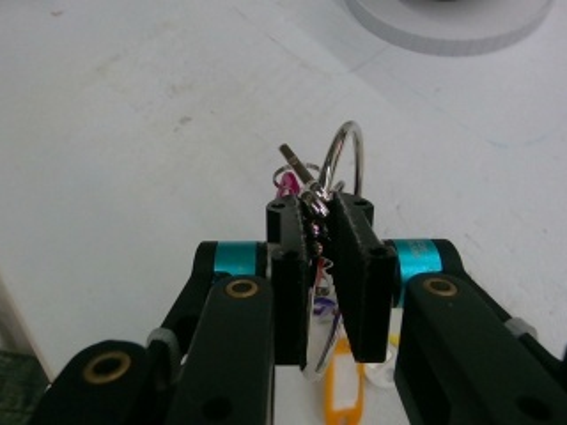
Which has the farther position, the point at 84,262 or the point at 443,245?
the point at 84,262

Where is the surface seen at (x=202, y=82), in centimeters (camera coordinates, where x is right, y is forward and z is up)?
(-6.3, 30.0, 10.2)

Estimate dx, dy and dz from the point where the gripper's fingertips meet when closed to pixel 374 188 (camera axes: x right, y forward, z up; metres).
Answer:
(0.053, 0.140, 0.022)

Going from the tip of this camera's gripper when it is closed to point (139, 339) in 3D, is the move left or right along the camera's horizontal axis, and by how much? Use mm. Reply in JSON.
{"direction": "left", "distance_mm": 92}

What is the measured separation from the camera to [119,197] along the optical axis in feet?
0.865

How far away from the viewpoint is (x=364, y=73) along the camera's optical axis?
292 mm

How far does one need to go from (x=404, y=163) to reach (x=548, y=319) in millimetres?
121

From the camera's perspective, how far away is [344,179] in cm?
25.6

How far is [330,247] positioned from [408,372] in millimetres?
47

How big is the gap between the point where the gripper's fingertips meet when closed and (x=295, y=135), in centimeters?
17.2

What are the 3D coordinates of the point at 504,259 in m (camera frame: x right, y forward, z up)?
(0.129, 0.227, -0.028)

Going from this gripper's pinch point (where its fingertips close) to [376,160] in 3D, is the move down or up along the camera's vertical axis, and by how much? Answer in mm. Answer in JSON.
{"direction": "up", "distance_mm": 42}

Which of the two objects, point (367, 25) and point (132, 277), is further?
point (367, 25)

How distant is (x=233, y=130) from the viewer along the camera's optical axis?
0.279 meters

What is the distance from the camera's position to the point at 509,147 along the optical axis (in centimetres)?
25.7

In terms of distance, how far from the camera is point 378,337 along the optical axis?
0.083 meters

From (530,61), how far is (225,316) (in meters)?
0.320

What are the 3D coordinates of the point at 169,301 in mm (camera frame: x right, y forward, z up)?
(-69, 232, -54)

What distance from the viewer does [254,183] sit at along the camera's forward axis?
260mm

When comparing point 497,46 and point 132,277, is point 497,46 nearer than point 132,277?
No

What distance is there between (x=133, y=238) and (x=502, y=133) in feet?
0.840

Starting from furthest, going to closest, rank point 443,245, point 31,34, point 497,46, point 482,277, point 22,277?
point 31,34 > point 497,46 > point 22,277 > point 482,277 > point 443,245

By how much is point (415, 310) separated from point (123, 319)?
0.206 m

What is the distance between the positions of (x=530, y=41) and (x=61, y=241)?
0.369 m

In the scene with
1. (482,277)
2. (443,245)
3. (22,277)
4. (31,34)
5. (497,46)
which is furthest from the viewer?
(31,34)

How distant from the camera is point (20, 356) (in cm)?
26.7

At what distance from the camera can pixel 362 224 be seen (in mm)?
93
